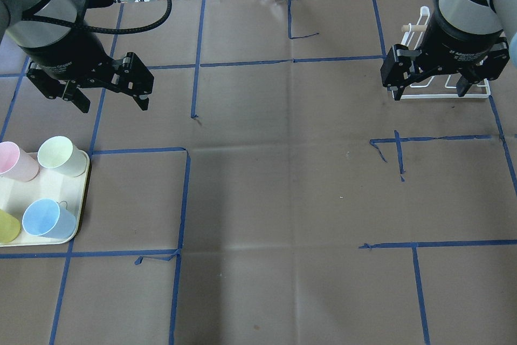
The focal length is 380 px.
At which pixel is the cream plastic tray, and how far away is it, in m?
(46, 209), 0.802 m
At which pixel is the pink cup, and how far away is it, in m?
(5, 158), 0.864 m
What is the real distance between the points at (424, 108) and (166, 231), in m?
0.660
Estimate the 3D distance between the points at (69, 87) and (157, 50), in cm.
56.4
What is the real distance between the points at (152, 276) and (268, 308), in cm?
24.8
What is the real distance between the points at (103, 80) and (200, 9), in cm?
66.7
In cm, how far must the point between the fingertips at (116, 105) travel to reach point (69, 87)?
8.0
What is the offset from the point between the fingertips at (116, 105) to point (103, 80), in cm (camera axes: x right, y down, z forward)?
2.0, -2.3, -8.2
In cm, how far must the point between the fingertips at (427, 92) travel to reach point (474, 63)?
12.4
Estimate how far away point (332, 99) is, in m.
0.930
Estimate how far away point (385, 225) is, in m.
0.796
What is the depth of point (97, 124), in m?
0.941
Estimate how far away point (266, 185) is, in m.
0.844
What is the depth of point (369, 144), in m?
0.872
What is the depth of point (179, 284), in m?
0.768
